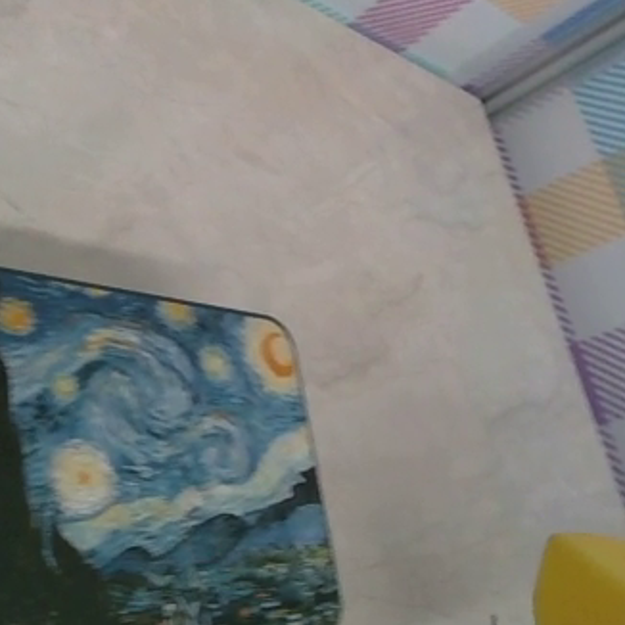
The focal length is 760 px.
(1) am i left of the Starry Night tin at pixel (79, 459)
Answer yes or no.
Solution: No.
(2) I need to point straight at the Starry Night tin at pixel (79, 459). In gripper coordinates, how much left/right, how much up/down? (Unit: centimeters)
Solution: left 4.2, then down 7.8
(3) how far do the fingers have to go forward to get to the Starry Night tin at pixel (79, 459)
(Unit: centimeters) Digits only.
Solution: 12.0
